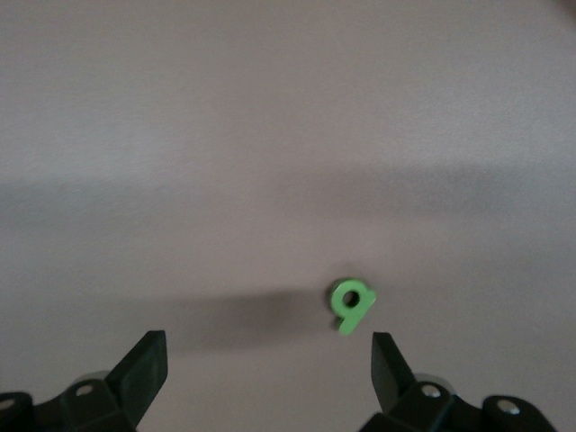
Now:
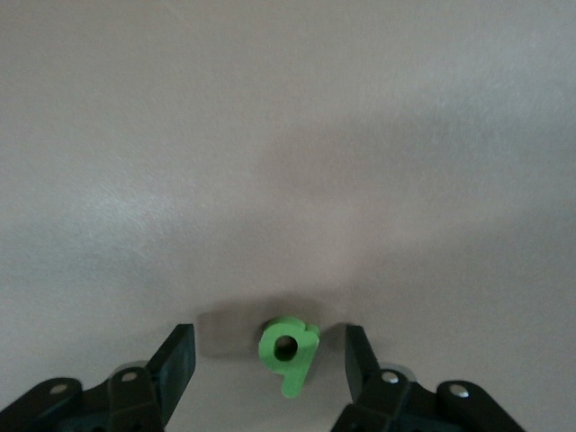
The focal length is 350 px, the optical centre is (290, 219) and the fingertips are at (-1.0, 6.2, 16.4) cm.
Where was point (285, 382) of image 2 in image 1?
[344, 323]
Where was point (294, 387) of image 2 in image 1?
[349, 328]
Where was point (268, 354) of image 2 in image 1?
[338, 300]
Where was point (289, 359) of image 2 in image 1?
[351, 307]
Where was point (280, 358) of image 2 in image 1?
[345, 304]
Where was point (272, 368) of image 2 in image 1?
[337, 311]
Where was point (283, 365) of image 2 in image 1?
[346, 310]
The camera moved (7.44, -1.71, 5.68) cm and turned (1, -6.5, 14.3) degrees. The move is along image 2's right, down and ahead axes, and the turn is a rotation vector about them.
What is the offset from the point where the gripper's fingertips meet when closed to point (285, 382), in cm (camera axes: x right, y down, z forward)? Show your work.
Same point in image 1: (344, 323)
Lens distortion: small
Without the rotation = (344, 323) rotated by (-1, 6.5, -14.3) degrees = (411, 311)
Shift in x = 411 - 285 = 126 px
Pixels from centre = 411 - 290 = 121 px
Depth = (focal length × move right - pixels from centre × move ahead) / shift = (350 × 7.44 - 121 × 5.68) / 126 = (2604 - 687.28) / 126 = 1916.72 / 126 = 15.2 cm
Right of the camera = (x - centre x) × depth / focal length = (285 - 290) × 15.2 / 350 = -0.2 cm
Down from the camera = (y - centre y) × depth / focal length = (382 - 219) × 15.2 / 350 = 7.1 cm
Offset = (right, down, depth) - fingertips = (-0.2, 7.1, 15.2) - (-1.0, 6.2, 16.4) = (0.8, 0.9, -1.2) cm
Between the fingers? yes
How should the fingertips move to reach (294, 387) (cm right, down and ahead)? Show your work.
Same point in image 1: (349, 328)
Lens distortion: small
Without the rotation = (349, 328) rotated by (-1, 6.5, -14.3) degrees = (418, 314)
Shift in x = 418 - 294 = 124 px
Pixels from centre = 418 - 290 = 128 px
Depth = (focal length × move right - pixels from centre × move ahead) / shift = (350 × 7.44 - 128 × 5.68) / 124 = (2604 - 727.04) / 124 = 1876.96 / 124 = 15.1 cm
Right of the camera = (x - centre x) × depth / focal length = (294 - 290) × 15.1 / 350 = 0.2 cm
Down from the camera = (y - centre y) × depth / focal length = (387 - 219) × 15.1 / 350 = 7.2 cm
Offset = (right, down, depth) - fingertips = (0.2, 7.2, 15.1) - (-1.0, 6.2, 16.4) = (1.2, 1.0, -1.3) cm
Between the fingers? yes
